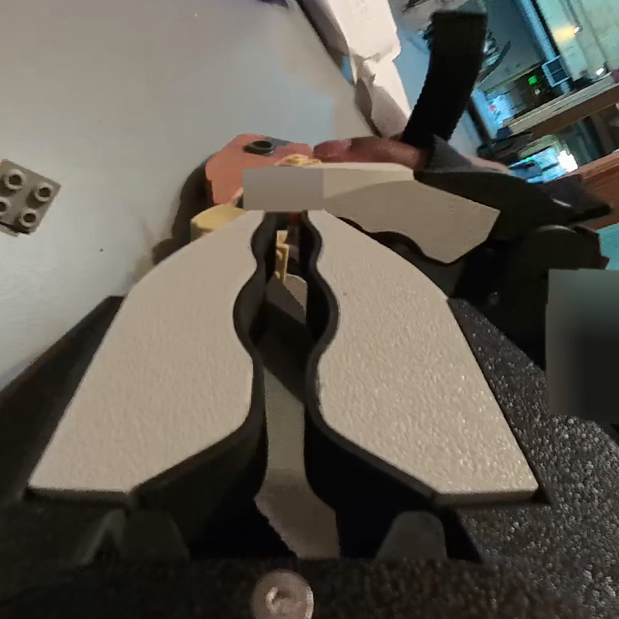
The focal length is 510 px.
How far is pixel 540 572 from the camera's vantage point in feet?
0.196

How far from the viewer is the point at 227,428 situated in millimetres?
72

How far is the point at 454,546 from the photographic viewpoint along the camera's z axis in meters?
0.064

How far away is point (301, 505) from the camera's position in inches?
7.91

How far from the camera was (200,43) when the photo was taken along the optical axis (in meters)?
0.260

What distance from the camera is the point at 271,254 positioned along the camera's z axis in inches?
4.74

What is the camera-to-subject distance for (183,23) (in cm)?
25.1

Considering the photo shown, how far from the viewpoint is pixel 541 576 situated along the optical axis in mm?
60
